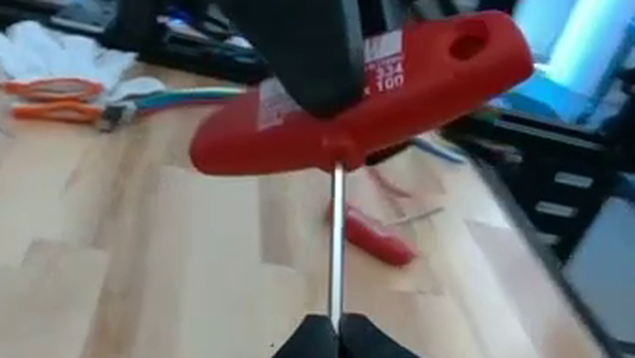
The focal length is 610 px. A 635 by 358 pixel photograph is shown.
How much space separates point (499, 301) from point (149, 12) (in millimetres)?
446

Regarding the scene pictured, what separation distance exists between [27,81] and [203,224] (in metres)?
0.202

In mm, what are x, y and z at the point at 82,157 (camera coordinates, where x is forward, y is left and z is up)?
(434, 172, 16)

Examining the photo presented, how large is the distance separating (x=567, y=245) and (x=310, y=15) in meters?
0.765

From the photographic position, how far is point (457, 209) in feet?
1.751

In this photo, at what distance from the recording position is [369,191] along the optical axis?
516mm

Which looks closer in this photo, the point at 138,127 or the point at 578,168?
the point at 138,127

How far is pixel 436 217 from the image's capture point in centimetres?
50.7

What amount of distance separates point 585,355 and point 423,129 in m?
0.329

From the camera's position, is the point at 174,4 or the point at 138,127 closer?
the point at 138,127

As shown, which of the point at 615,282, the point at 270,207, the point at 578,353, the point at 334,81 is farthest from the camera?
the point at 615,282

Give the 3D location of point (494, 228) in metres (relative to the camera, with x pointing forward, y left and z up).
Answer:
(0.519, -0.149, -0.043)

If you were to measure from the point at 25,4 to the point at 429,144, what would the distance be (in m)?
0.458

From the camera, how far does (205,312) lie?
1.055ft

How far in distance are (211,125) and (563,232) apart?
74.3 centimetres

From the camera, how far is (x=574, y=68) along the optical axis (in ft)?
13.511

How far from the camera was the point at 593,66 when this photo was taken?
4.100 metres

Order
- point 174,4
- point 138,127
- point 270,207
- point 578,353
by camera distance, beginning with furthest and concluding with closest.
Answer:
1. point 174,4
2. point 138,127
3. point 270,207
4. point 578,353

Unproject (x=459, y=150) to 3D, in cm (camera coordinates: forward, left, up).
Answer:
(66.3, -15.0, 2.9)

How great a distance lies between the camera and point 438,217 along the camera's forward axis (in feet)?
1.666

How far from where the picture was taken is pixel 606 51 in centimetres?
405.4

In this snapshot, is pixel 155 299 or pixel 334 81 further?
pixel 155 299

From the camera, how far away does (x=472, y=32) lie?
0.120 meters
